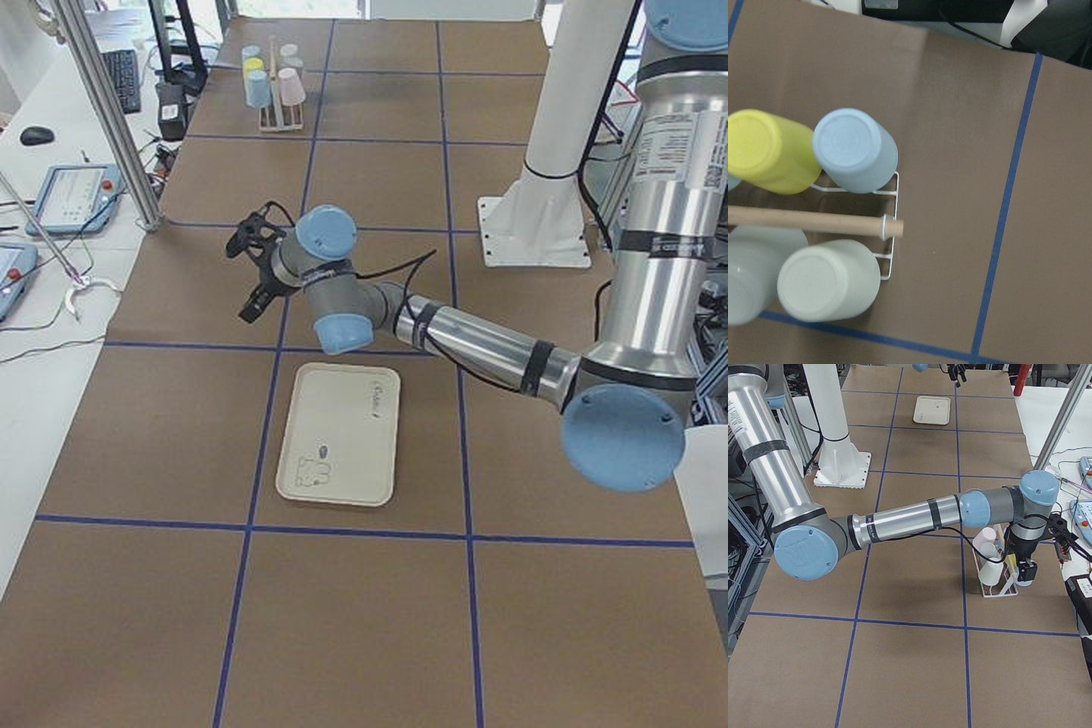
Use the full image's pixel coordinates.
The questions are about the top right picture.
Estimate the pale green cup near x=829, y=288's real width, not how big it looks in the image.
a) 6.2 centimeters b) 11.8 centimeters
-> a
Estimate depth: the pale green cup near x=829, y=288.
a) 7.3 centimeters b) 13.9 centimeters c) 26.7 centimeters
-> c
